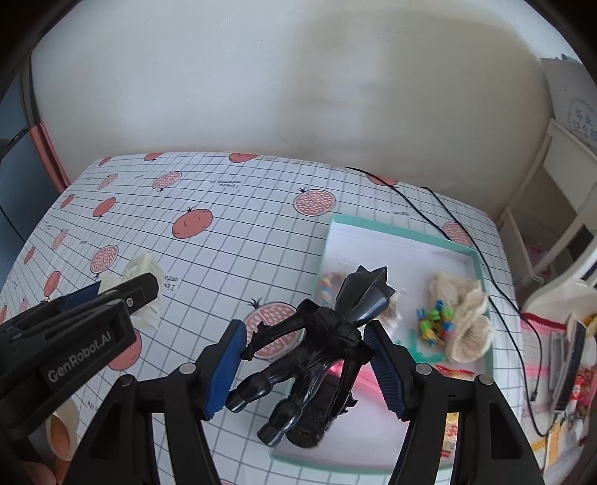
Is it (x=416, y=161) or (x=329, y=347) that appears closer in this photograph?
(x=329, y=347)

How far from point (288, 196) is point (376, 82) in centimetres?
28.8

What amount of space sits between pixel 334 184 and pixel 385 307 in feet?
1.062

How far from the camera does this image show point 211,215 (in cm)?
34.0

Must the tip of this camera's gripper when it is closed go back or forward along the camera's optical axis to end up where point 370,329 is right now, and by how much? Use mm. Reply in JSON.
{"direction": "back", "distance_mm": 26}

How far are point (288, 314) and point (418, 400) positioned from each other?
198 millimetres

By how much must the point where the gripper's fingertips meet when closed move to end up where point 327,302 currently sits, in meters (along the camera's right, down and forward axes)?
(0.024, 0.003, 0.100)

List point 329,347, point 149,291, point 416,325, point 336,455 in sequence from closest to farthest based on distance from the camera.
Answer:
point 329,347 → point 149,291 → point 336,455 → point 416,325

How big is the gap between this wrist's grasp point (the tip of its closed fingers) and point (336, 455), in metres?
0.154

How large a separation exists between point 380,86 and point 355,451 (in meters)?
0.551

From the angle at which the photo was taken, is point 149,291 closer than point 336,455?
Yes

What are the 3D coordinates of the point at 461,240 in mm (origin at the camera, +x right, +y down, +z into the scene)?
(271, -39, 324)

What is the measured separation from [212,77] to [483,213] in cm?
67.6

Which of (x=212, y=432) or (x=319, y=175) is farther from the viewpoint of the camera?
(x=319, y=175)

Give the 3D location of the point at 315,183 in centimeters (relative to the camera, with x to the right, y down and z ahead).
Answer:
(2.3, -14.1, 38.9)

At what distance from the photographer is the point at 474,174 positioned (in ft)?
1.266

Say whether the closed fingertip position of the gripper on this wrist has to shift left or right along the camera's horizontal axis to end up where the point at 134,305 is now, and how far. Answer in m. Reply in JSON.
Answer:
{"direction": "left", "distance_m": 0.099}

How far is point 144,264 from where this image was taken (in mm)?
136

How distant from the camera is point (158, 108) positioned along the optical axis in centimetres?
44.2

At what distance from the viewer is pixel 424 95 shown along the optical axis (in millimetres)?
303

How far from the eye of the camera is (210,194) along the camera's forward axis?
0.371 m

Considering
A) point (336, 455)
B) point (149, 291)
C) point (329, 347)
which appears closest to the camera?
point (329, 347)

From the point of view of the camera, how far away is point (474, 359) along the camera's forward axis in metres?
0.186

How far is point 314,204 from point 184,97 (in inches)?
18.37

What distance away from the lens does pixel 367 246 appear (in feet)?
0.990

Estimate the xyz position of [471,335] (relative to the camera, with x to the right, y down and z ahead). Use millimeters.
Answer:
(196, 83, 204)

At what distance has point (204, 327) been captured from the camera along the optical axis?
23.7 cm
